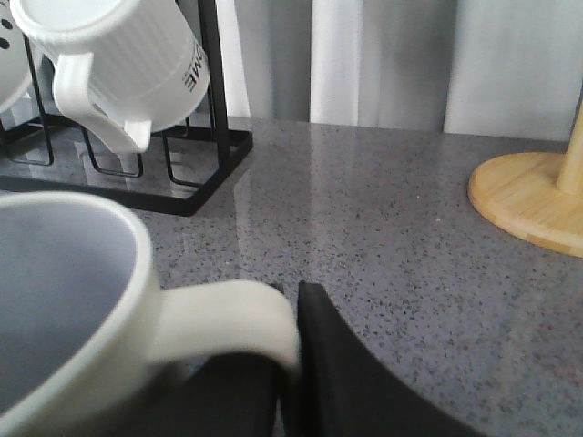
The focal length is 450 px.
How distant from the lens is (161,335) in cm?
7.8

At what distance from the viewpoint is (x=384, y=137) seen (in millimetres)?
433

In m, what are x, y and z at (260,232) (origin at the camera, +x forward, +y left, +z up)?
(0.294, 0.018, -0.016)

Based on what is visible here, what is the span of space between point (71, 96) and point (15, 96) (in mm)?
159

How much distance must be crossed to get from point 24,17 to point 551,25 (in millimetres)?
379

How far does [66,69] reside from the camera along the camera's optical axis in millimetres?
234

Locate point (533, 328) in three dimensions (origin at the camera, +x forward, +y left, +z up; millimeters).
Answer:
(217, -117, -58)

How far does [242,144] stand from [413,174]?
0.147 metres

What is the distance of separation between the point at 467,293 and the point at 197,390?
20.4 centimetres

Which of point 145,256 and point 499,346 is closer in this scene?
point 145,256

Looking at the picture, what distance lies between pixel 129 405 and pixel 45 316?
5.0 cm

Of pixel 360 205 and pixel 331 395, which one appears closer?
pixel 331 395

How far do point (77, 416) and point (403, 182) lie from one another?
312 millimetres

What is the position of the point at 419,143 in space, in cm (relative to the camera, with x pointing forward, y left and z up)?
(41.8, -12.2, 6.0)

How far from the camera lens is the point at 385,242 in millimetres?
281

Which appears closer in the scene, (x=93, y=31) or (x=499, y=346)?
(x=499, y=346)

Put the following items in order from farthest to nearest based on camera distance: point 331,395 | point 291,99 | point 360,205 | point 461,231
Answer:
point 291,99
point 360,205
point 461,231
point 331,395

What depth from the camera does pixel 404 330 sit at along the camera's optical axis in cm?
21.8

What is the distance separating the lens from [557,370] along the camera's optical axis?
19.6 cm

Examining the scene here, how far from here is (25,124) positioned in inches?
17.69

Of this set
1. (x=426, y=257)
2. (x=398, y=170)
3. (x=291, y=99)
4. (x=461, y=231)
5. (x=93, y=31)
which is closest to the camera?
(x=93, y=31)

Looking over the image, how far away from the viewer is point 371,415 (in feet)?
0.199

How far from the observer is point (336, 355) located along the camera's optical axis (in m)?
0.079
